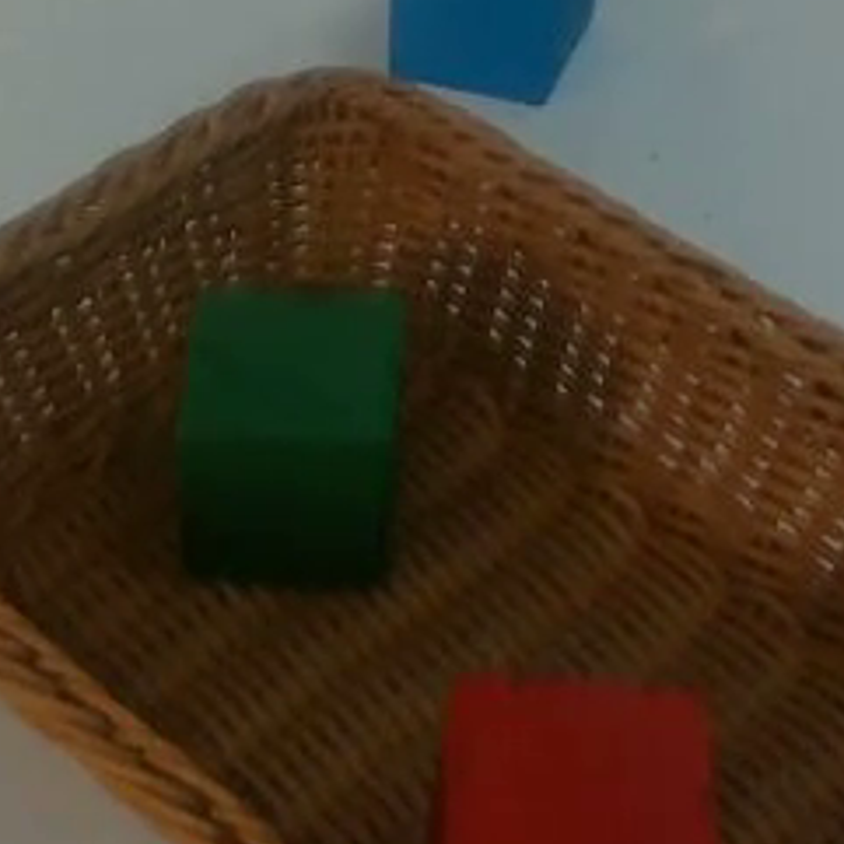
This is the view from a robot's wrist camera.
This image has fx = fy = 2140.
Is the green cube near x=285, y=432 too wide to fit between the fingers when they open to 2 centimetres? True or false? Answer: true
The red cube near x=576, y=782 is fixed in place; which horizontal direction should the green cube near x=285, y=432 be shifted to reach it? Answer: right
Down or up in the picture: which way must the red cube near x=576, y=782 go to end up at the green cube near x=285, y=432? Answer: up
